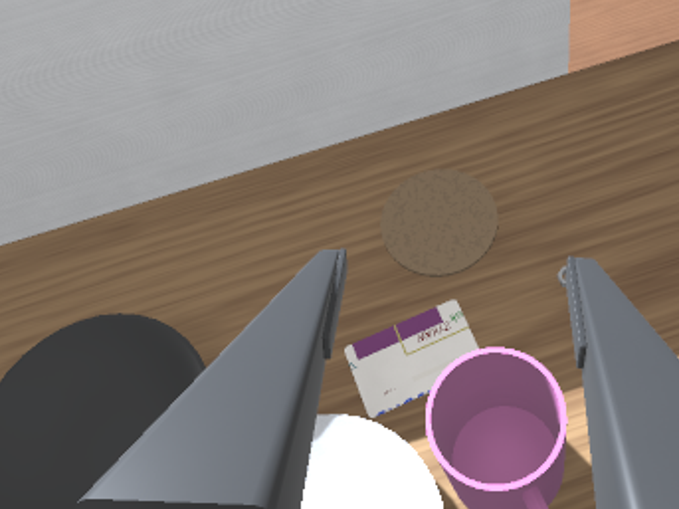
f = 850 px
Of the two, the mug near (499, 436) and the surface at (252, 302), which is closest to the camera?
Answer: The mug near (499, 436)
Of the two, the surface at (476, 494) and the surface at (406, 179), which is closest to the camera?
Answer: The surface at (476, 494)
Of the two, the surface at (157, 159) and the surface at (412, 311), which is closest to the camera?
Answer: The surface at (412, 311)
need distance the bowl near (70, 430) to the mug near (499, 436)
Roughly is fine. Write numbers in words.
Answer: Twenty-nine centimetres
What distance is the bowl near (70, 430) from the camera at? Roughly is fine. Write numbers in words.
Answer: Sixty-two centimetres
Tell me how far it is between the surface at (167, 389) and the surface at (406, 179). Roughly is fine. Write numbers in words.
Answer: Twenty-three centimetres
Depth of the card near (408, 357) from the viewer? Roughly is fine. Write numbers in words.
Answer: Fifty-nine centimetres
